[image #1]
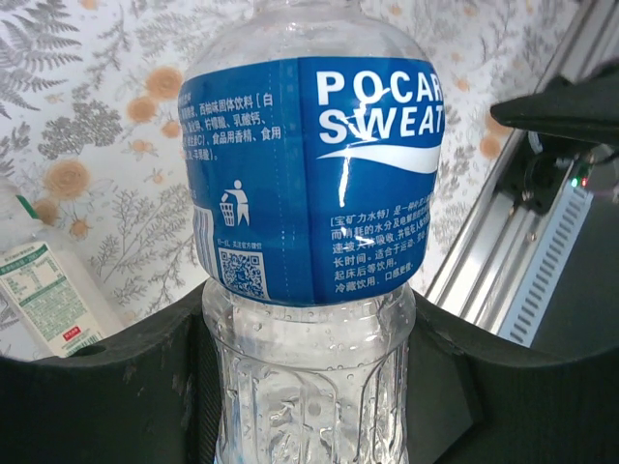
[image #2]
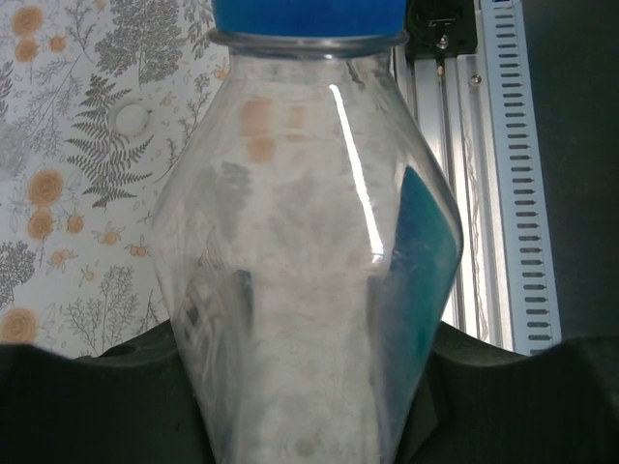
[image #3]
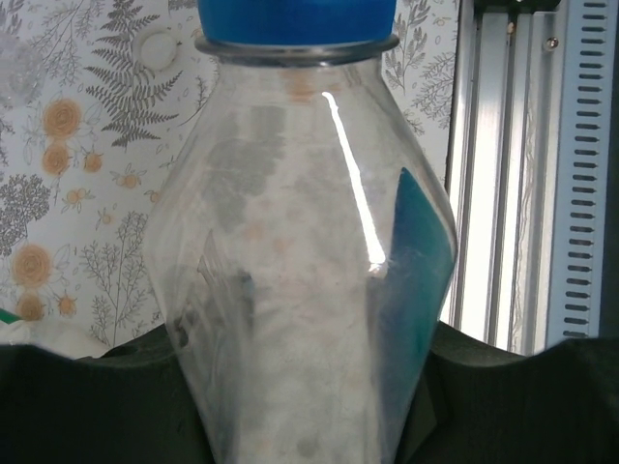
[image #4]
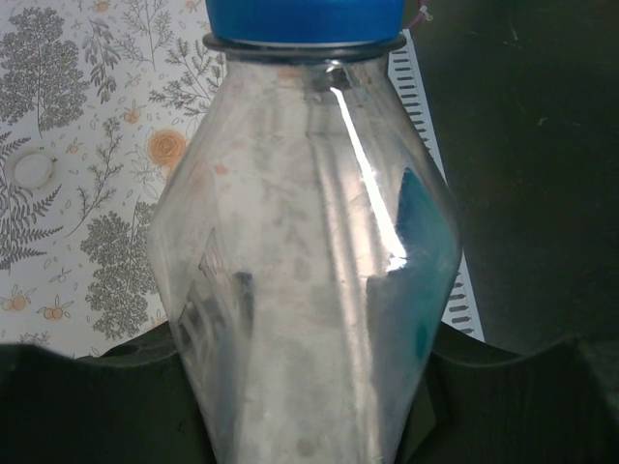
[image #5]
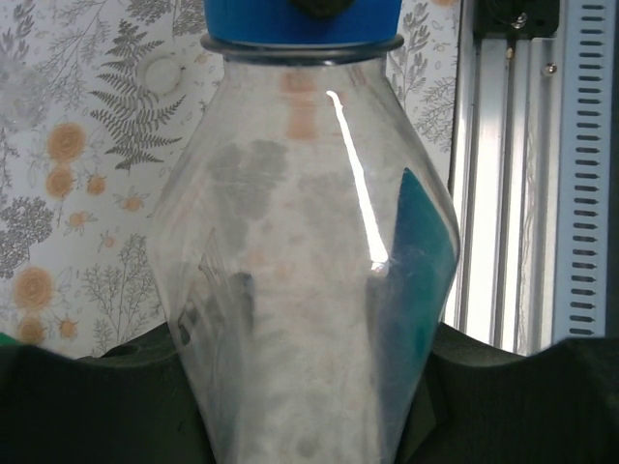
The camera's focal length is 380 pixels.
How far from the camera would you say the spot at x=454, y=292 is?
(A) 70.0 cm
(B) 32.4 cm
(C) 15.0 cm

(B)

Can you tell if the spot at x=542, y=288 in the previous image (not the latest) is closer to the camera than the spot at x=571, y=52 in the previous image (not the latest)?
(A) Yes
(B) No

(A)

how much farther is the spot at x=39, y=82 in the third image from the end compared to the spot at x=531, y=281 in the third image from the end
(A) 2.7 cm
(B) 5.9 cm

(B)

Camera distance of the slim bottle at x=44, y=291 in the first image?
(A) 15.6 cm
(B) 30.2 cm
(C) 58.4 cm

(B)

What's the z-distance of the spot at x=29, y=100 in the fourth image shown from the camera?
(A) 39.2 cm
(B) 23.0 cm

(A)

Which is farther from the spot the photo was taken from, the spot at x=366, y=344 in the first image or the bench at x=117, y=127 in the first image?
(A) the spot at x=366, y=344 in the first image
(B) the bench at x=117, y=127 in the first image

(B)

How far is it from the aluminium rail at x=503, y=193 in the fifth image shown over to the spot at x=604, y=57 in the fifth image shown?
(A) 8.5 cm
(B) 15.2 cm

(B)

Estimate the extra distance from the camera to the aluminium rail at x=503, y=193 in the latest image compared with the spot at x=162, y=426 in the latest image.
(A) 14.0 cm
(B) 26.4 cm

(B)

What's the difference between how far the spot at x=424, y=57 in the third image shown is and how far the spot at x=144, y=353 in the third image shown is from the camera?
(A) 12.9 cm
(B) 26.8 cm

(B)

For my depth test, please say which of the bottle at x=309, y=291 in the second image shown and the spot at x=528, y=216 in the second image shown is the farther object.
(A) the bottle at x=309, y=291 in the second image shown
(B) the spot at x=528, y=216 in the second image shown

(B)

